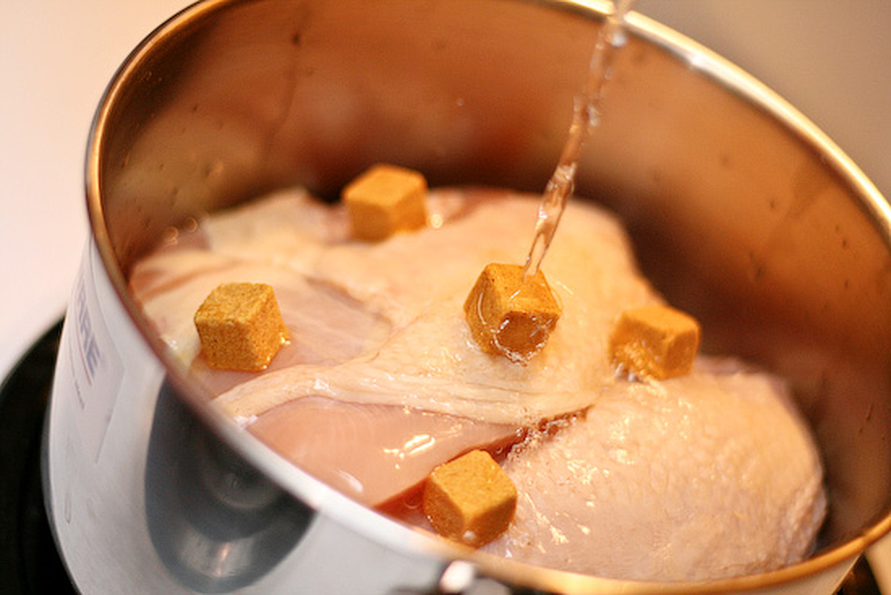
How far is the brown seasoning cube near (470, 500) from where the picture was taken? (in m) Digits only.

0.324

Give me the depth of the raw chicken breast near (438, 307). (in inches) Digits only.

14.8

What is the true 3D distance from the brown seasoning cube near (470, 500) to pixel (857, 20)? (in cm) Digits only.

19.0

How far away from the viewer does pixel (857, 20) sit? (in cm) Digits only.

38.9

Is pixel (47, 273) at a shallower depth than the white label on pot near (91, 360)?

no

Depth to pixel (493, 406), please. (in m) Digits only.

0.357

